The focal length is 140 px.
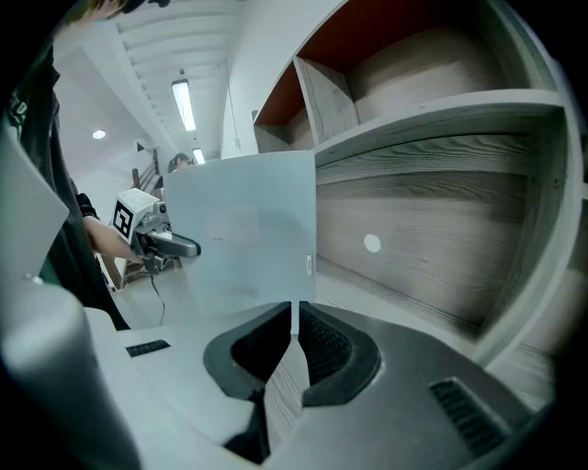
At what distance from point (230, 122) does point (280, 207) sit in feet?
6.455

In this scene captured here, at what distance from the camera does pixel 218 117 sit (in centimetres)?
213.7

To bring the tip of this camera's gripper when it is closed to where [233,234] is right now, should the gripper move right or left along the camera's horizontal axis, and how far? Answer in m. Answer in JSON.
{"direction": "left", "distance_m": 0.078}

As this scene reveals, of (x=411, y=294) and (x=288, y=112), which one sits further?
(x=288, y=112)

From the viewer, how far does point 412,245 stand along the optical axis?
0.785ft

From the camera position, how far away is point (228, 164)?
0.507 ft

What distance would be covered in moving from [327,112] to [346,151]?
83mm

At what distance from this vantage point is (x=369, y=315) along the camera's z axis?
0.256m

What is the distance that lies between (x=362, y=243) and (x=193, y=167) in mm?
403

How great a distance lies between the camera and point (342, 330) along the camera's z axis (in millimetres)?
65

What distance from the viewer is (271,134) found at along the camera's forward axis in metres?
0.455

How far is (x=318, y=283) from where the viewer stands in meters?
0.406

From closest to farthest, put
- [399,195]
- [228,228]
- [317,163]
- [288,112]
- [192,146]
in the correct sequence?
[228,228] → [399,195] → [317,163] → [288,112] → [192,146]

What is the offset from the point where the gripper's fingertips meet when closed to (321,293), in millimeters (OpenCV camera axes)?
(79, 109, 256)

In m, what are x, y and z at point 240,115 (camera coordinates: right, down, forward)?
(-0.492, -1.076, 0.977)

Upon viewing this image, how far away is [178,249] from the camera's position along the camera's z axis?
17.3 cm

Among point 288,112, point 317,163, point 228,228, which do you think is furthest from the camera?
point 288,112

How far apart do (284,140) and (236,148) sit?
114.9 cm

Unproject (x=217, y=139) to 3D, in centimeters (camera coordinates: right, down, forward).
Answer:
(-200.0, -246.6, 290.1)

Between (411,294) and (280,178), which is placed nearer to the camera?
(280,178)

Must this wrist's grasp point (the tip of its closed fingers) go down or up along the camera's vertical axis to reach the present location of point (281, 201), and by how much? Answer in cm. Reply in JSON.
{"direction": "up", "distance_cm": 9.4}

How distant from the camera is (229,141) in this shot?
5.573ft

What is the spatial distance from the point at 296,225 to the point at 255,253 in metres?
0.071

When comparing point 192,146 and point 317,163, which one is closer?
point 317,163

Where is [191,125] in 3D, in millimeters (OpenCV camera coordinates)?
(-1765, -1870, 1678)

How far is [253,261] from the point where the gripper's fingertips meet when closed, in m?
0.106

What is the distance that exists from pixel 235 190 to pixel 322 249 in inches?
16.80
